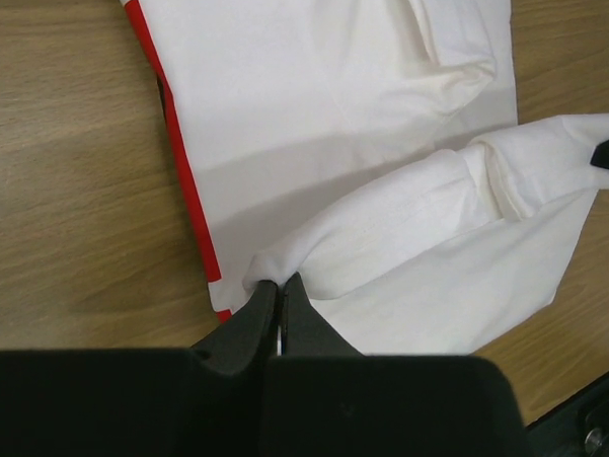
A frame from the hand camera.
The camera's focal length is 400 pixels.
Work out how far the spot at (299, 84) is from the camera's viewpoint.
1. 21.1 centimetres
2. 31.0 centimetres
1.
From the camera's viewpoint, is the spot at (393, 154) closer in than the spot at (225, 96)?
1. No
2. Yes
1.
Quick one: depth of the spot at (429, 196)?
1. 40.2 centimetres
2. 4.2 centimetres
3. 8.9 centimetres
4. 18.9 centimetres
4.
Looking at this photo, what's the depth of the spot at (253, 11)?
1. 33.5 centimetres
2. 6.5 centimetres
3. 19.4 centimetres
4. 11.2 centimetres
3.
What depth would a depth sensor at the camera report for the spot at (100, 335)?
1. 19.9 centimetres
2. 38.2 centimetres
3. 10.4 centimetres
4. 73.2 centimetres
1.
